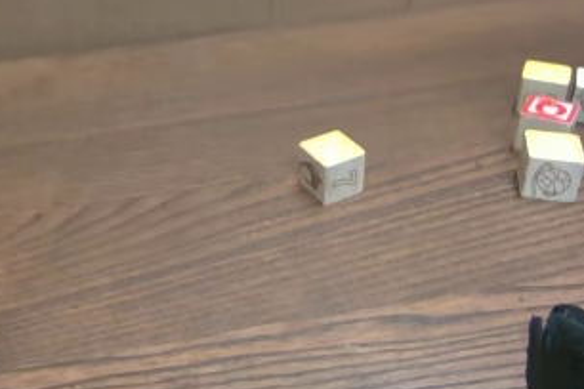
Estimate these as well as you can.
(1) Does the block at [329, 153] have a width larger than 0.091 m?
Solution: No.
